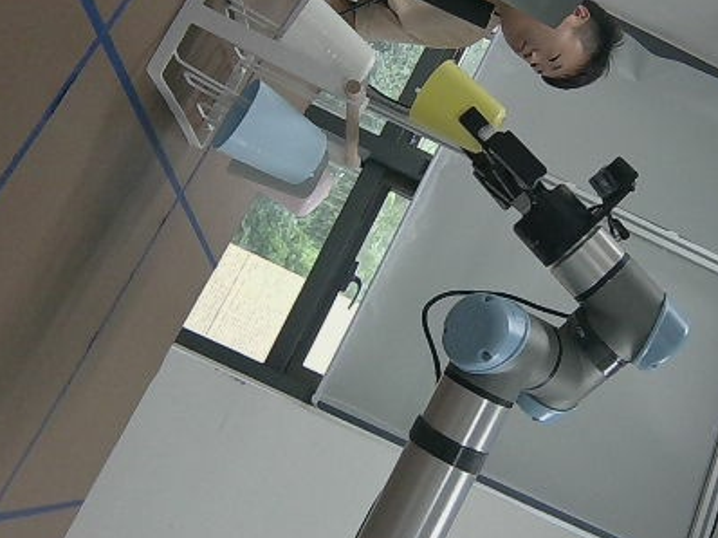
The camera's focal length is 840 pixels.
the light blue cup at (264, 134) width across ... 7 cm
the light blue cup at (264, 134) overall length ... 9 cm
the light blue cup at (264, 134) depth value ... 74 cm
